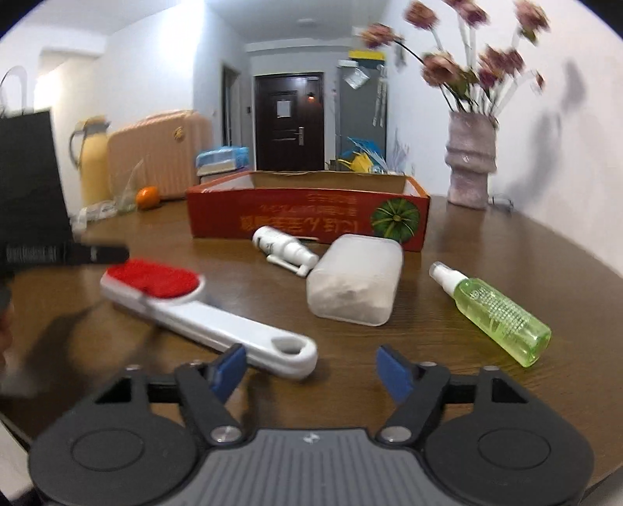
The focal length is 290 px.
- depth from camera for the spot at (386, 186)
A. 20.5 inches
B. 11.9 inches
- A.
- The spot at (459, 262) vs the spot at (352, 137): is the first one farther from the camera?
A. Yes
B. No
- B.
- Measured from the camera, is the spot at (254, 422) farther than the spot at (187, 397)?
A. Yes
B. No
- A.
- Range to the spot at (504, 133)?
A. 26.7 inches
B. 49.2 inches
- A.
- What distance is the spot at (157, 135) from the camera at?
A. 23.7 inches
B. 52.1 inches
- A.
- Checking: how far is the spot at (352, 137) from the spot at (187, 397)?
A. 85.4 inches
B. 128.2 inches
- B.
